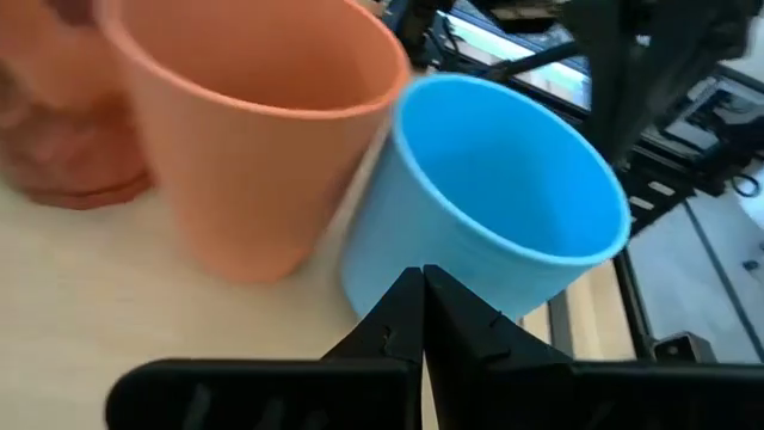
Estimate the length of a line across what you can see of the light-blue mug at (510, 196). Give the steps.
True span ≈ 9.4 cm
Opposite edges: (365, 194), (625, 198)
Span in pixels = √((625 − 365)² + (198 − 194)²) = 260 px
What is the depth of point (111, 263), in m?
0.156
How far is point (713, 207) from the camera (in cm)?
275.1
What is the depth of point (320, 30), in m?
0.142
